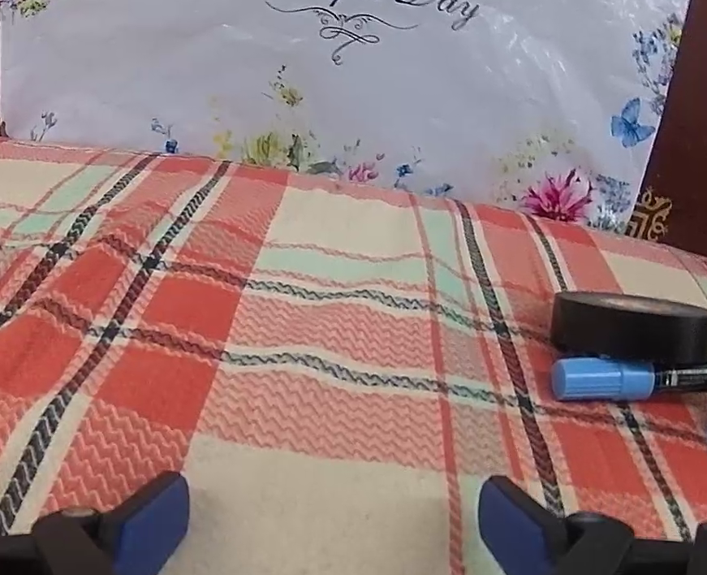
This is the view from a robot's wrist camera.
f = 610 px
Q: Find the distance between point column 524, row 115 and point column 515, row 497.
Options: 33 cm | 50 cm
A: 33 cm
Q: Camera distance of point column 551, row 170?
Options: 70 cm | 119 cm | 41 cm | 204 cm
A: 41 cm
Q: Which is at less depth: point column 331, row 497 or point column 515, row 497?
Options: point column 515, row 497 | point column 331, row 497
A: point column 515, row 497
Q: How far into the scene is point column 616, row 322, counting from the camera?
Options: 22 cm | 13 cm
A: 22 cm
